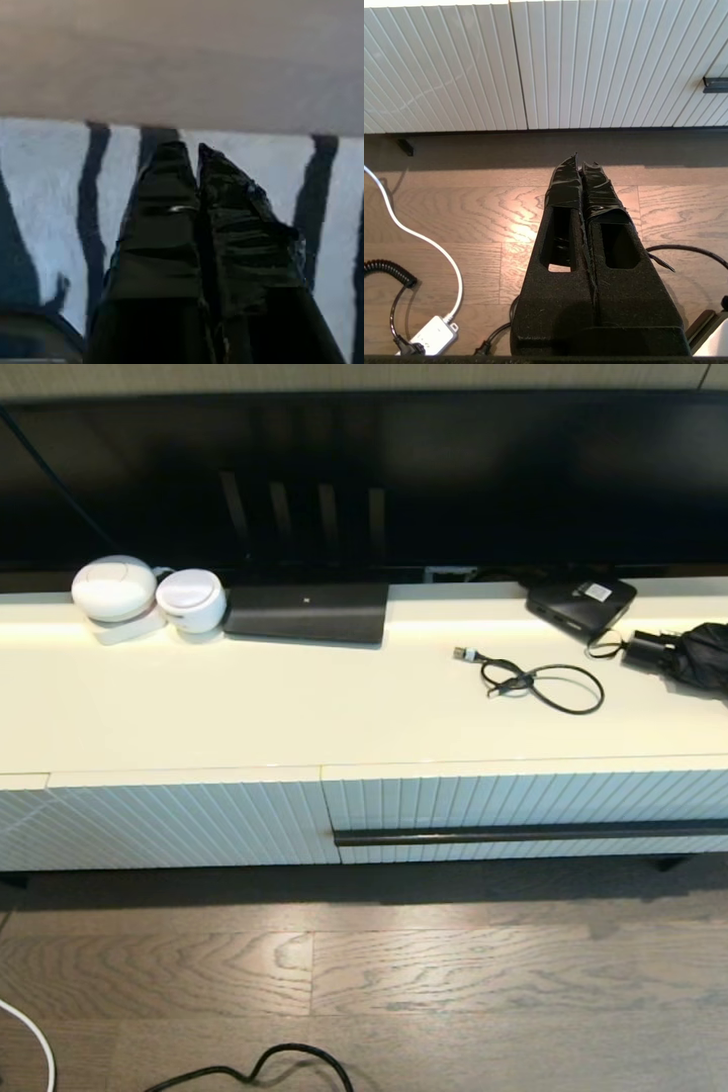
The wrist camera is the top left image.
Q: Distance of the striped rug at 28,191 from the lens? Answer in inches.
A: 27.6 inches
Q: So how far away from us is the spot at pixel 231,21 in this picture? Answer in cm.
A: 77.5 centimetres
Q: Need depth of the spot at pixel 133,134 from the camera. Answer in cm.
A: 72.5 centimetres
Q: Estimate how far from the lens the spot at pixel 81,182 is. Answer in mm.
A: 715 millimetres
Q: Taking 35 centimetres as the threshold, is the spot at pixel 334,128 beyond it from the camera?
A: Yes
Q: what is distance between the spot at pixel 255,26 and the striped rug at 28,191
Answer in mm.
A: 287 millimetres
